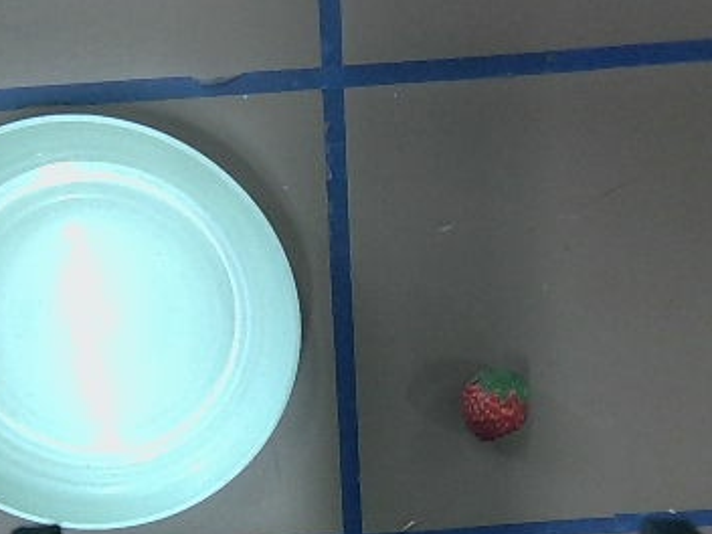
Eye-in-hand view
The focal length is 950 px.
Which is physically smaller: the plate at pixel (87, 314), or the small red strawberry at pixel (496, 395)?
small red strawberry
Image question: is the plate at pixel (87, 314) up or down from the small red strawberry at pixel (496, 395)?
up
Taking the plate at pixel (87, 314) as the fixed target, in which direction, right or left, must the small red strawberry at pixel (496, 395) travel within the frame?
left
